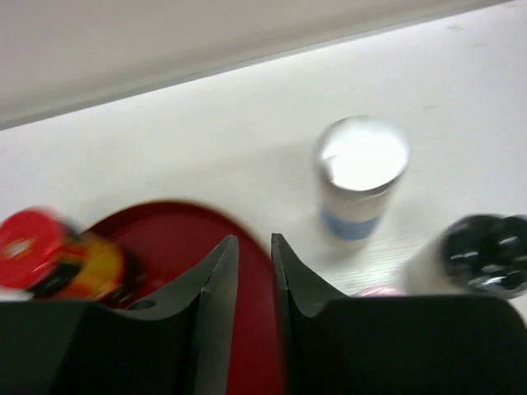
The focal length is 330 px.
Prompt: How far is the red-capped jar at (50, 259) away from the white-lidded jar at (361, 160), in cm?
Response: 23.5

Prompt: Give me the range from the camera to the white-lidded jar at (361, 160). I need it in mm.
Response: 213

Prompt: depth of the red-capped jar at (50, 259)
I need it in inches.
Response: 9.4

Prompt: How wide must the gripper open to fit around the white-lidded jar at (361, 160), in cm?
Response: 5.7

